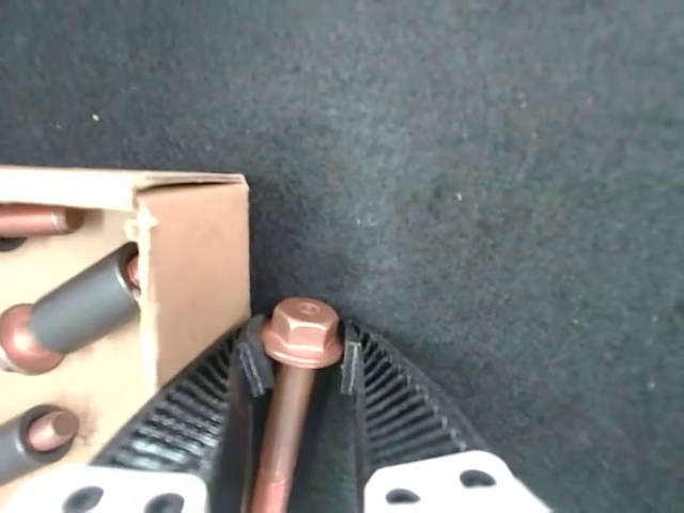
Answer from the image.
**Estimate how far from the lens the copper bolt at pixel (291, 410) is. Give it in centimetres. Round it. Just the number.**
12

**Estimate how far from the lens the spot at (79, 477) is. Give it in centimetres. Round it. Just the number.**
7

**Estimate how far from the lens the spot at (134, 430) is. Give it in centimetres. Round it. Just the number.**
9

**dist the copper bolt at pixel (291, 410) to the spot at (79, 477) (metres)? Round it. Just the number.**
0.06

